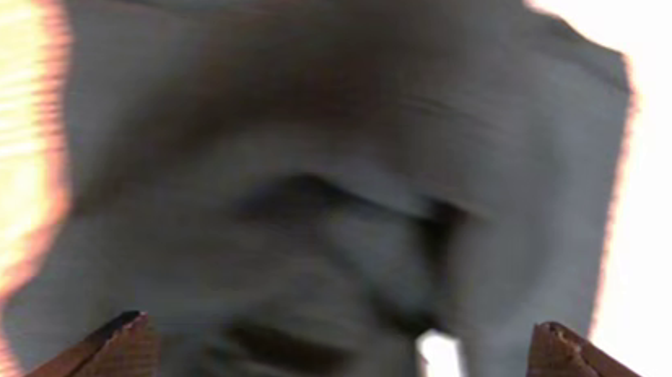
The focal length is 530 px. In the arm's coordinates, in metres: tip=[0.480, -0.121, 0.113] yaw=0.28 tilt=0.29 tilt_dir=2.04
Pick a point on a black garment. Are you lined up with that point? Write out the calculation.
Black garment: at (345, 138)
Going straight down, the gripper lands at: (358, 189)
Gap right in the picture: about -0.006 m
Gap up in the picture: about 0.019 m
Picture right, in the arm's axes = (cos(yaw), sin(yaw)) = (cos(0.28), sin(0.28)) = (0.961, 0.276)
Picture up, in the arm's axes = (-sin(yaw), cos(yaw)) = (-0.276, 0.961)
Move = gap right * picture right + gap up * picture up = -0.006 * (0.961, 0.276) + 0.019 * (-0.276, 0.961) = (-0.011, 0.017) m
Goal = tip + move = (0.480, -0.121) + (-0.011, 0.017) = (0.469, -0.104) m
Length of the move = sqrt((-0.011)^2 + 0.017^2) = 0.02025 m
Lined up (within 0.02 m)? 0.02025 >= 0.02, so no
